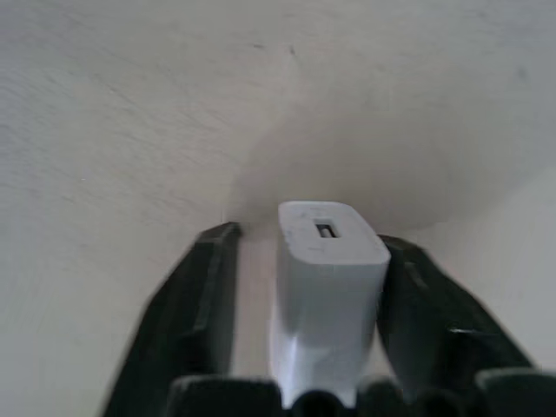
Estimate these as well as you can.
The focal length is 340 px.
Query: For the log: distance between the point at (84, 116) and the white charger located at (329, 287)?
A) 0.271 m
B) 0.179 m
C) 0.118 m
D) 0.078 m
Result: D)
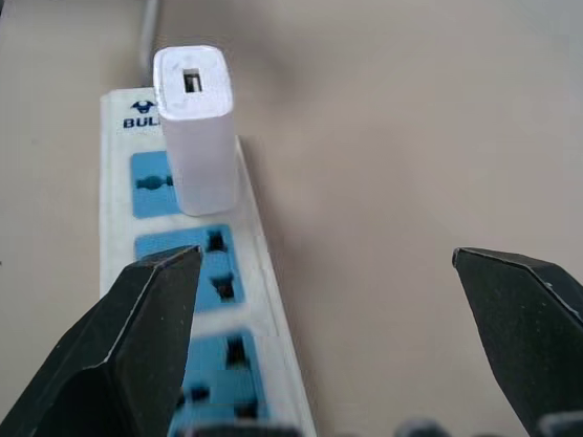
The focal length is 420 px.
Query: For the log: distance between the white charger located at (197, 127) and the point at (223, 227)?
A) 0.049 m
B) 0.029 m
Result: A)
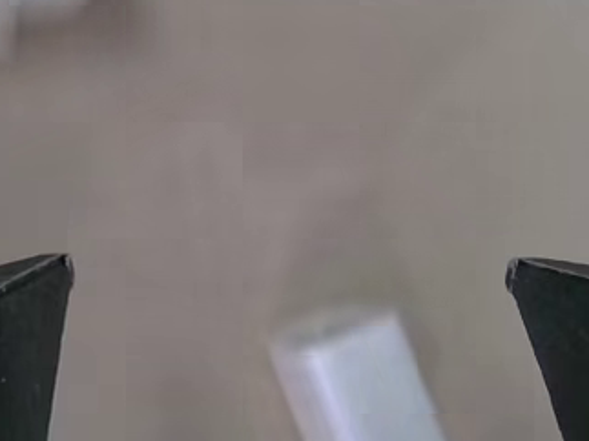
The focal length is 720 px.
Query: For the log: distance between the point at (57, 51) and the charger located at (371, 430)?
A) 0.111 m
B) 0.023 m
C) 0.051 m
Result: A)
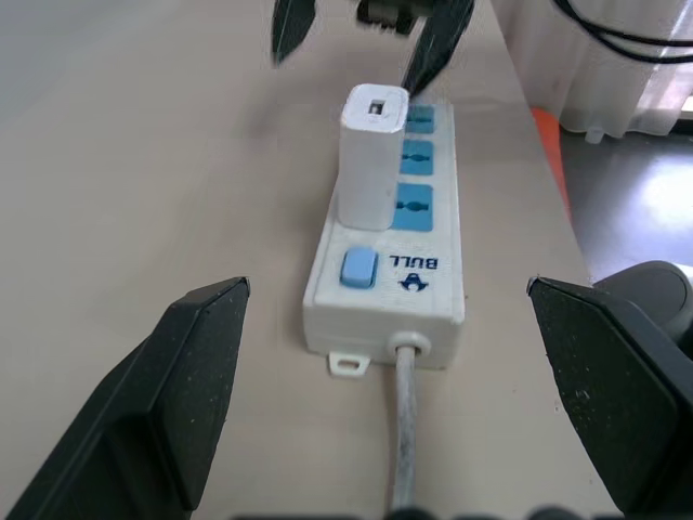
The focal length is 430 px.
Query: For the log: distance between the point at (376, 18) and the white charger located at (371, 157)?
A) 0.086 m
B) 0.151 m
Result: B)
